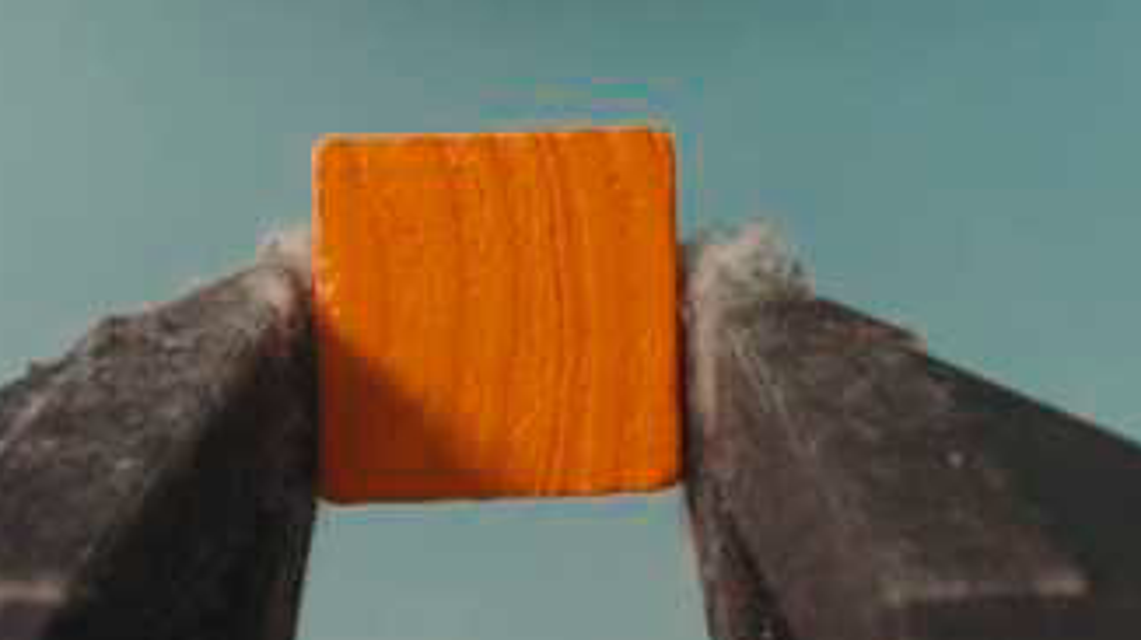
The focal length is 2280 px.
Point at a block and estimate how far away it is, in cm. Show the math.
Position in the image: (495, 320)
Edges: (317, 322), (681, 308)
Apparent size = sqrt((681 - 317)^2 + (322 - 308)^2) = 364 px
Physical size: about 2.4 cm
Depth = focal length * physical size / apparent size = 2280 * 2.4 / 364 = 15.0 cm
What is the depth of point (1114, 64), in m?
0.313
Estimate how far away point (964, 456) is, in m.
0.106
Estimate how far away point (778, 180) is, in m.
0.313
